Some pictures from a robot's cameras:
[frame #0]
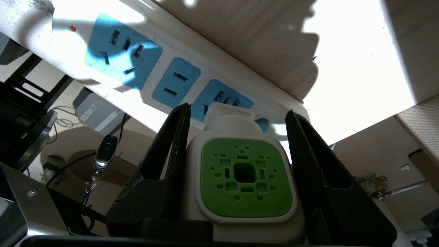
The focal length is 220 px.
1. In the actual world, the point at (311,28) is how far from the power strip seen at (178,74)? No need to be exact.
97 millimetres
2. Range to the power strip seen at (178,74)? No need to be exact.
156 millimetres
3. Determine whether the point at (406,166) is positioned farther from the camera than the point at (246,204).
yes
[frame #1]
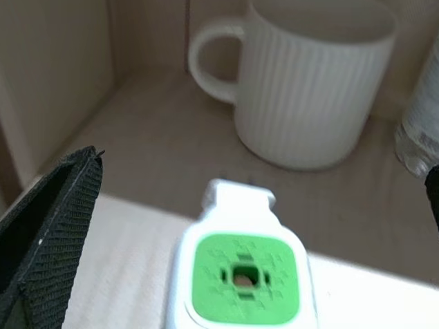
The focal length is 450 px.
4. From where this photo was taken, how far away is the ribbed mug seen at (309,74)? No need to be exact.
262 millimetres
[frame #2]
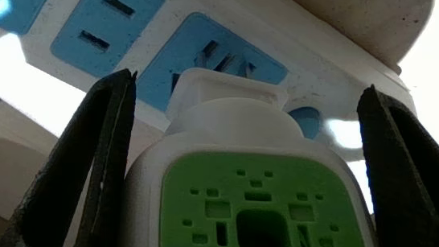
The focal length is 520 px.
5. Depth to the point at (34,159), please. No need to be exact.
1332 millimetres
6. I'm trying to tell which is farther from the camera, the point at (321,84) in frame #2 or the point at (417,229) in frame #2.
the point at (321,84) in frame #2
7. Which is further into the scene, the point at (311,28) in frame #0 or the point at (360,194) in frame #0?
the point at (311,28) in frame #0
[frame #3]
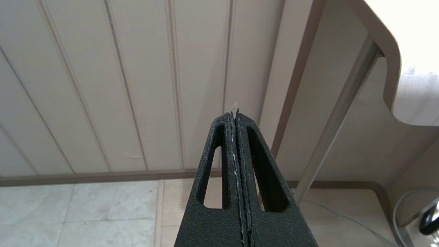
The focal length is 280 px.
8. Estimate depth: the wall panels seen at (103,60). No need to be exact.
637 millimetres
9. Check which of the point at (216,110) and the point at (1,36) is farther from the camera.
the point at (216,110)
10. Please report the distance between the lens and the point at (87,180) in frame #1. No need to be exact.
110 millimetres
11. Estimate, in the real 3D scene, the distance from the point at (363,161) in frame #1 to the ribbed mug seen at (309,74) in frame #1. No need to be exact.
108 millimetres
